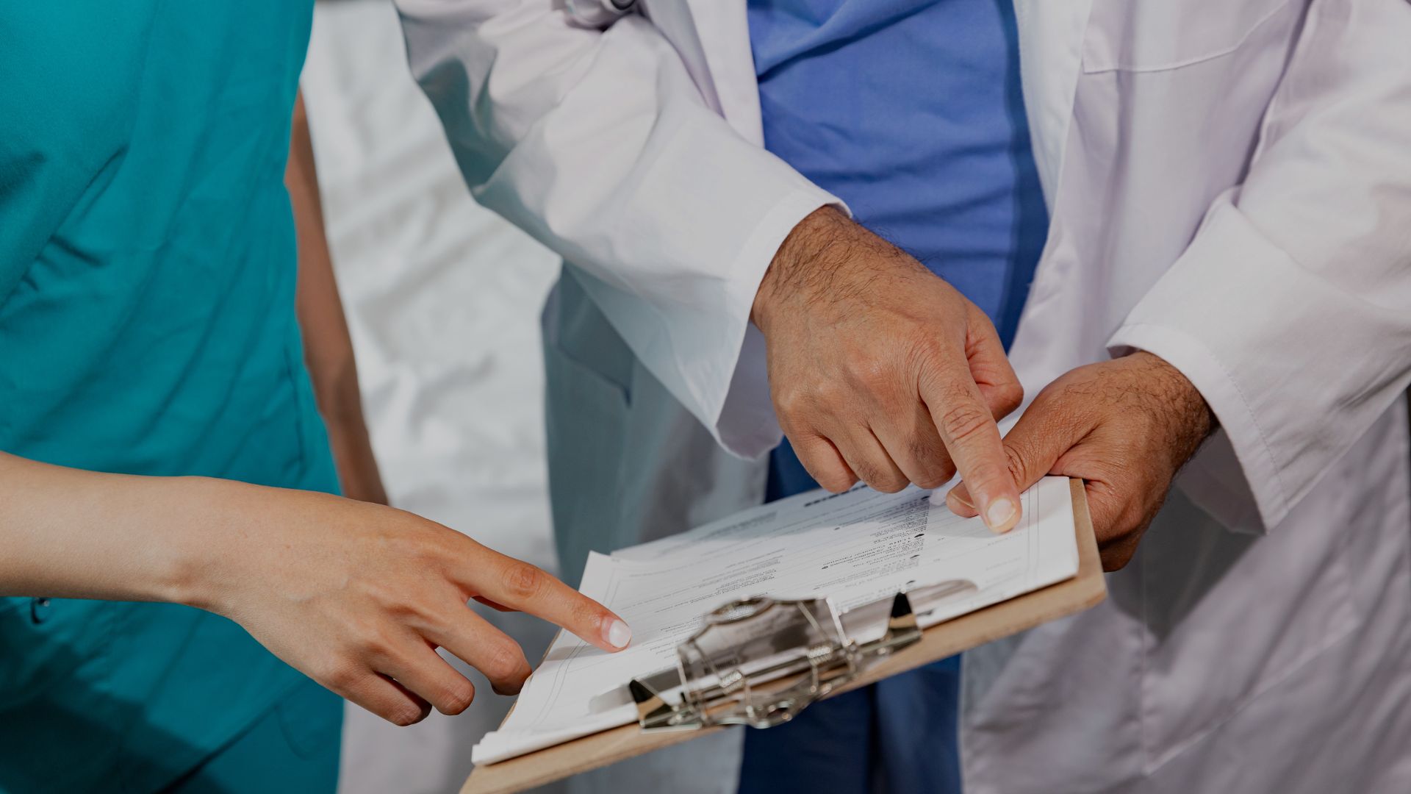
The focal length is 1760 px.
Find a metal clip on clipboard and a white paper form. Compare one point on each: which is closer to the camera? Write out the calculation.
Metal clip on clipboard: pixel (780, 659), depth ≈ 55.0 cm
White paper form: pixel (776, 567), depth ≈ 64.1 cm
Depths: 55.0 < 64.1
Closer to the camera: metal clip on clipboard
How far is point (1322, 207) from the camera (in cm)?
70.0
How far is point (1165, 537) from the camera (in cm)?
81.3
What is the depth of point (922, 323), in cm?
66.5
